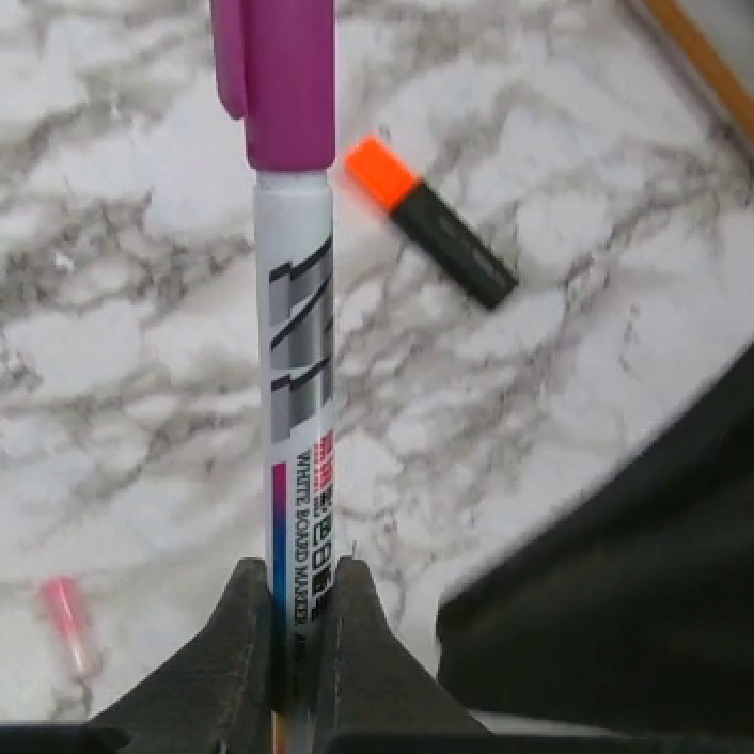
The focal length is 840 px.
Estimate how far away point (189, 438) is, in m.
0.367
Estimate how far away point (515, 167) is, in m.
0.467
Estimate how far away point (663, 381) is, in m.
0.453
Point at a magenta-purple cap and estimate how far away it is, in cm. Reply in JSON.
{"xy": [272, 16], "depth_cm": 9.4}
